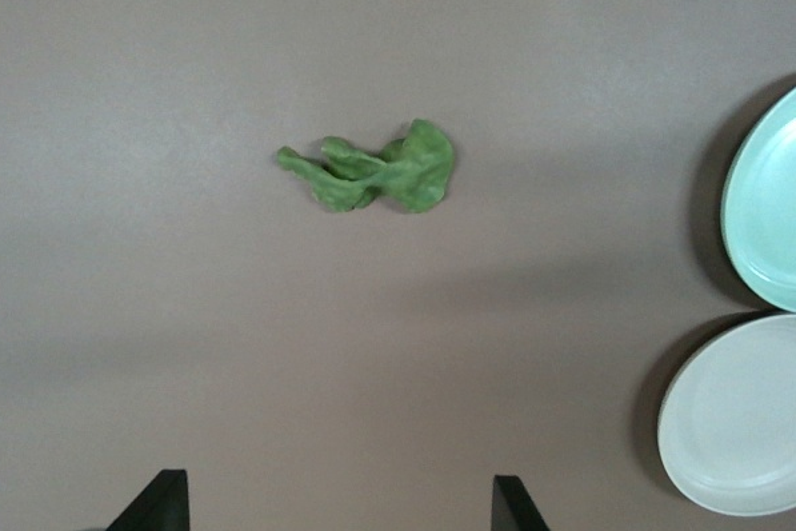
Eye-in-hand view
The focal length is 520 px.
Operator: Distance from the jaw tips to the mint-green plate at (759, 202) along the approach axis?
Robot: Around 0.266 meters forward.
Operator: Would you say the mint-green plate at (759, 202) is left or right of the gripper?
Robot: It's right for the mint-green plate at (759, 202).
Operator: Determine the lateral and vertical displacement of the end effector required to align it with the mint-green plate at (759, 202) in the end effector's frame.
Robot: Shift 0.325 meters right and 0.123 meters up.
